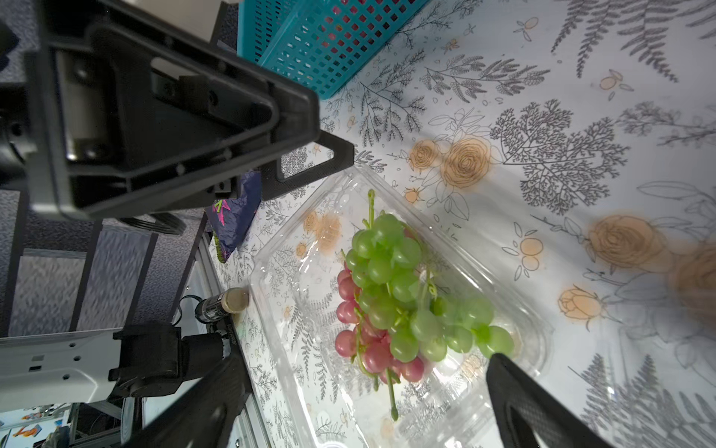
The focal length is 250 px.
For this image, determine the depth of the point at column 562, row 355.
Roughly 15cm from the viewpoint.
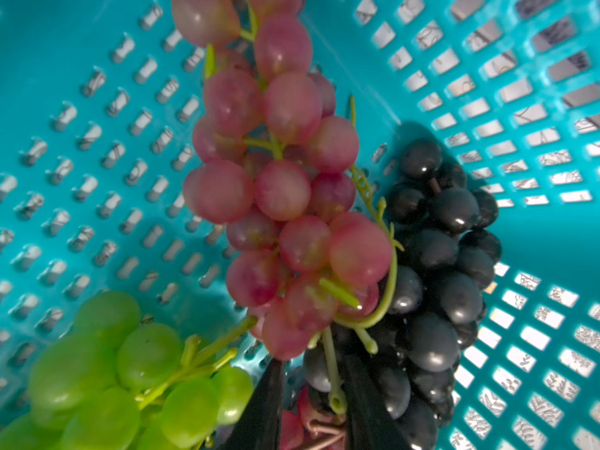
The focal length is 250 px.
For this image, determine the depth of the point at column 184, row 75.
Roughly 10cm from the viewpoint.
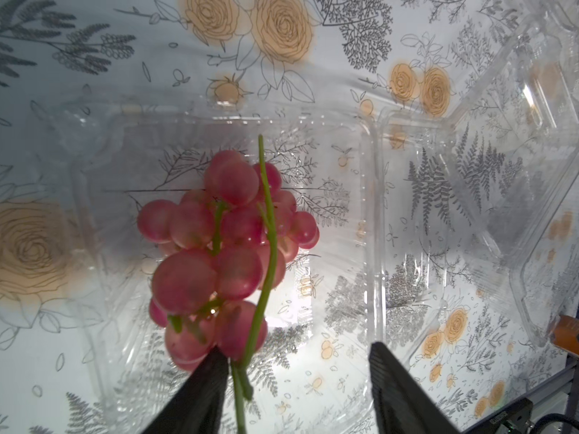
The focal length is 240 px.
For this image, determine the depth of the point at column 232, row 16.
Roughly 14cm from the viewpoint.
